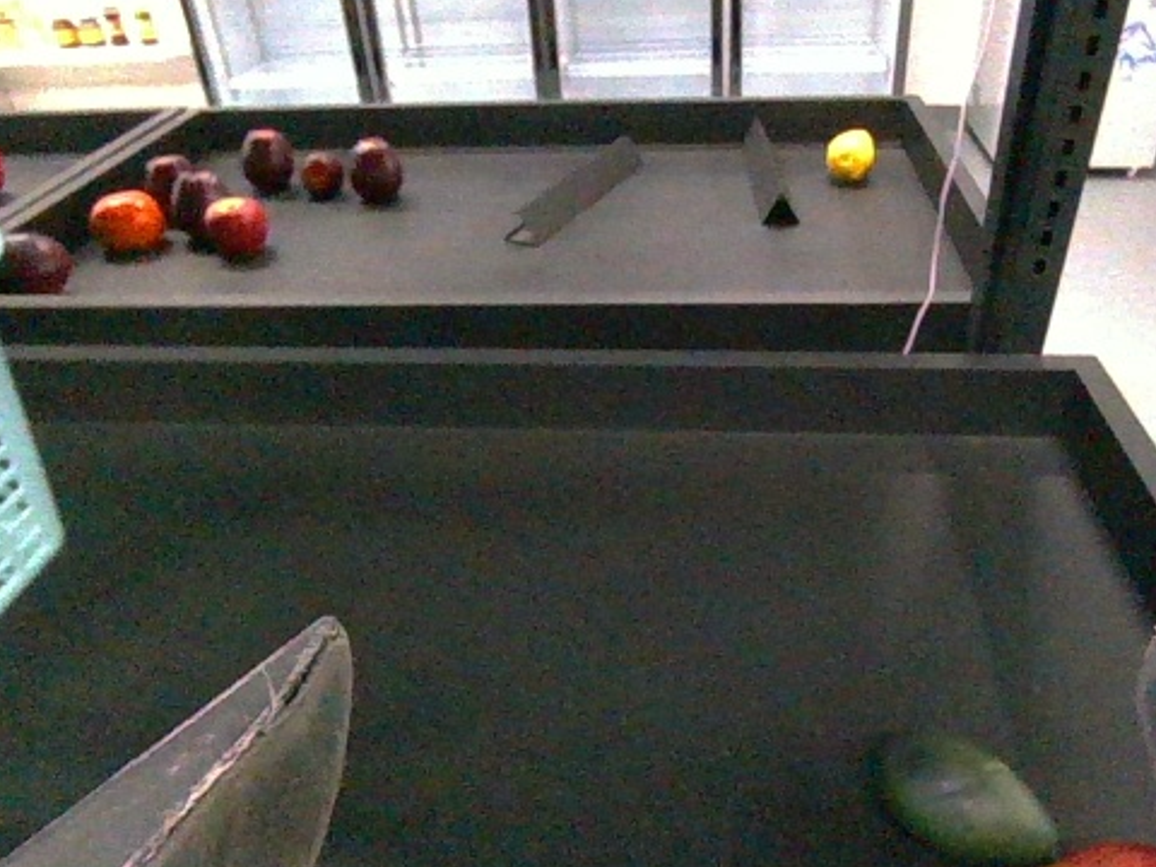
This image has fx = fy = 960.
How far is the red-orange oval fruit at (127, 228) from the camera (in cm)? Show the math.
True span ~ 8.1 cm
Endpoints: (127, 191), (127, 254)
Span in pixels = 254 - 191 = 63 px
Depth = focal length * true span / span in pixels = 960 * 8.1 / 63 = 123.4 cm
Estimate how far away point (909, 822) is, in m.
0.50
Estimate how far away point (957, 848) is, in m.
0.49
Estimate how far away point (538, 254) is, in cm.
118.7
